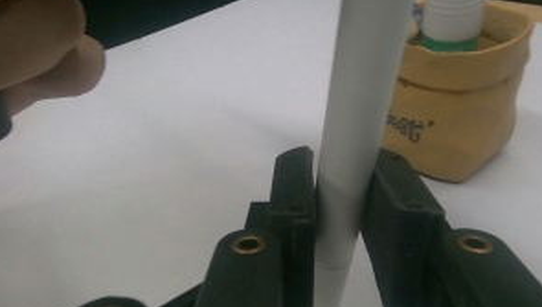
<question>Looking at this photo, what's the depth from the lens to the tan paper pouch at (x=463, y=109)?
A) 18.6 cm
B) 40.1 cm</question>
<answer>A) 18.6 cm</answer>
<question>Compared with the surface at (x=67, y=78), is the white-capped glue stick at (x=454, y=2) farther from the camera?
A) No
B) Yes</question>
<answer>B) Yes</answer>
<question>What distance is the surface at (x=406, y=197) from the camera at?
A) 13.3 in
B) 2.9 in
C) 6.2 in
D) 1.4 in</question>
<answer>B) 2.9 in</answer>
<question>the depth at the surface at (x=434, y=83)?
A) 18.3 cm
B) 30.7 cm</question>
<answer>A) 18.3 cm</answer>
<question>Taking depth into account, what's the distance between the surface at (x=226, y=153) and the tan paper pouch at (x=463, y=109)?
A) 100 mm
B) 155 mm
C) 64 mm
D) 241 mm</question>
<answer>B) 155 mm</answer>
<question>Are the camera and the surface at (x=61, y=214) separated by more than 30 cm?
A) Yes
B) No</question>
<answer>B) No</answer>
